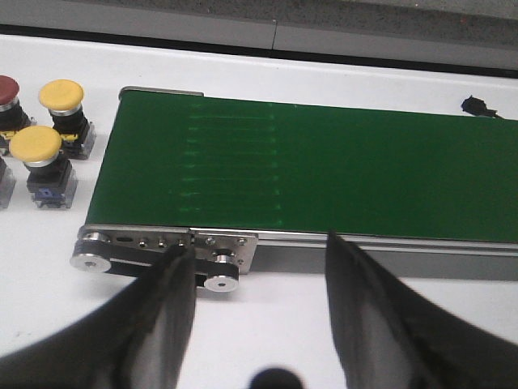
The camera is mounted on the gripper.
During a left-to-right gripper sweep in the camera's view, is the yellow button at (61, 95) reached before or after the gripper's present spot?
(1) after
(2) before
2
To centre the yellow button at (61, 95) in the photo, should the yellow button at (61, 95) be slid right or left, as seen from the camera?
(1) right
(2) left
1
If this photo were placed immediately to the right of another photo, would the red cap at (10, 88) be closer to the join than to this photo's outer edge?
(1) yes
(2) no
1
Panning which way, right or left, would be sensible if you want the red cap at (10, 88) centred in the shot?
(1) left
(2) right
1
